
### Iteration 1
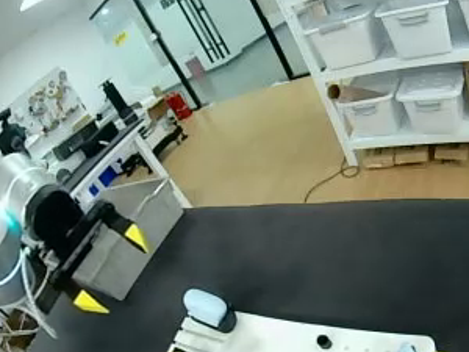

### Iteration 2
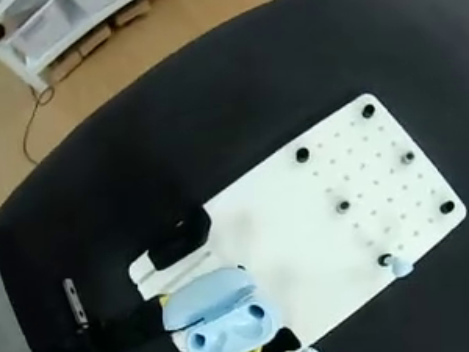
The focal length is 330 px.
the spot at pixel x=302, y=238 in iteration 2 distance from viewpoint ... 28 cm
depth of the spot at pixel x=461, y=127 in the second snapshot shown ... 29 cm
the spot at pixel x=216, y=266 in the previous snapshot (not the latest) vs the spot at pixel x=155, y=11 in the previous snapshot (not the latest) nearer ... the spot at pixel x=216, y=266 in the previous snapshot (not the latest)
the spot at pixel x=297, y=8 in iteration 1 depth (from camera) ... 154 cm
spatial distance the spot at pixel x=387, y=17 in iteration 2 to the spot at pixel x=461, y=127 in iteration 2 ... 17 cm
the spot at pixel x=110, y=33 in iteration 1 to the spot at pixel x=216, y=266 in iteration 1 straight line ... 519 cm
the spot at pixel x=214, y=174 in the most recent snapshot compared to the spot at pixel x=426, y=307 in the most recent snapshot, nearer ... the spot at pixel x=426, y=307 in the most recent snapshot
